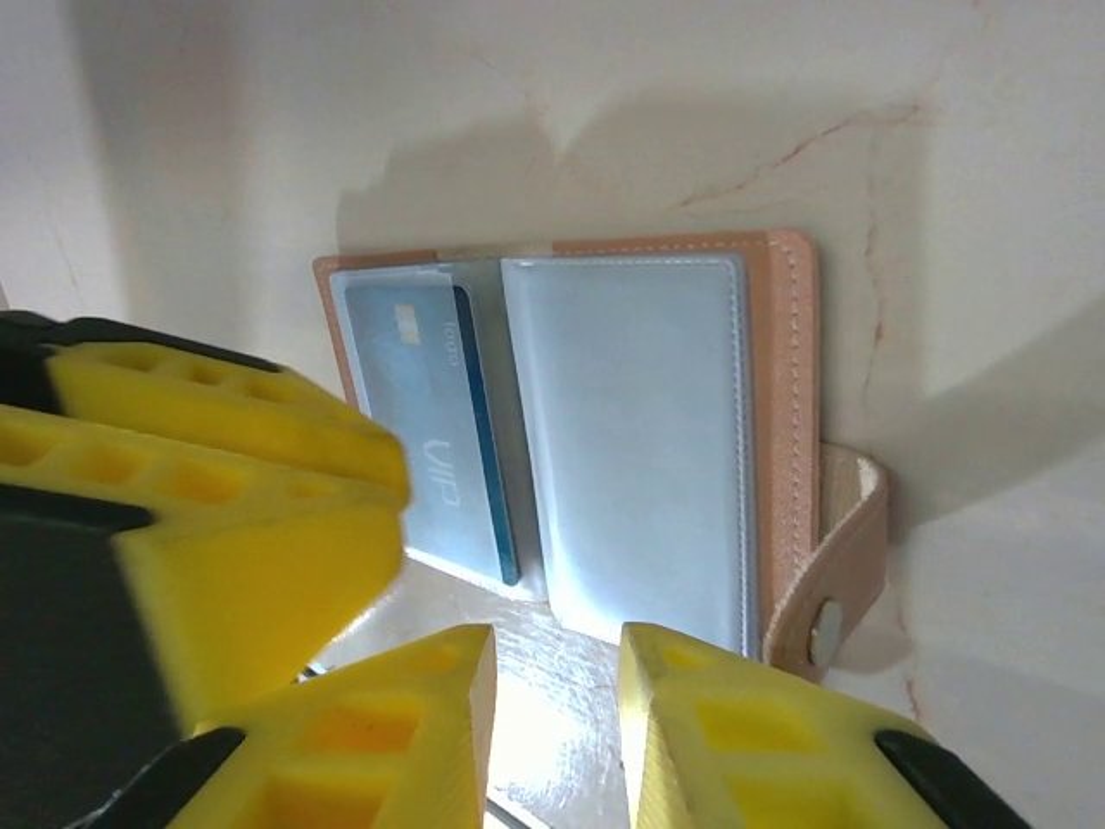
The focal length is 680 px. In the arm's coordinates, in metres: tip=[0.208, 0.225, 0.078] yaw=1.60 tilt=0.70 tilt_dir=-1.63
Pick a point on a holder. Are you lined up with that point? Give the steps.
Holder: at (784, 398)
Spot straight below the gripper: (742, 499)
Gap right in the picture ≈ 0.006 m
Gap up in the picture ≈ 0.023 m
Picture right, in the arm's axes = (cos(yaw), sin(yaw)) = (cos(1.60), sin(1.60)) = (-0.029, 1.000)
Picture up, in the arm's axes = (-sin(yaw), cos(yaw)) = (-1.000, -0.029)
Move = gap right * picture right + gap up * picture up = 0.006 * (-0.029, 1.000) + 0.023 * (-1.000, -0.029) = (-0.023, 0.005) m
Target = tip + move = (0.208, 0.225) + (-0.023, 0.005) = (0.185, 0.230) m
Distance to move = sqrt((-0.023)^2 + 0.005^2) = 0.024 m
Lined up (within 0.02 m)? 0.024 >= 0.02, so no
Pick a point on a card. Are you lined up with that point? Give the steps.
Card: at (425, 413)
Spot straight below the gripper: (742, 499)
Gap right in the picture ≈ -0.094 m
Gap up in the picture ≈ -0.007 m (measured in the arm's xy plane; from this camera angle, the point appears above the landing spot)
Picture right, in the arm's axes = (cos(yaw), sin(yaw)) = (cos(1.60), sin(1.60)) = (-0.029, 1.000)
Picture up, in the arm's axes = (-sin(yaw), cos(yaw)) = (-1.000, -0.029)
Move = gap right * picture right + gap up * picture up = -0.094 * (-0.029, 1.000) + (-0.007) * (-1.000, -0.029) = (0.010, -0.094) m
Target = tip + move = (0.208, 0.225) + (0.010, -0.094) = (0.218, 0.131) m
Distance to move = sqrt(0.010^2 + (-0.094)^2) = 0.095 m
Lined up (within 0.02 m)? 0.095 >= 0.02, so no
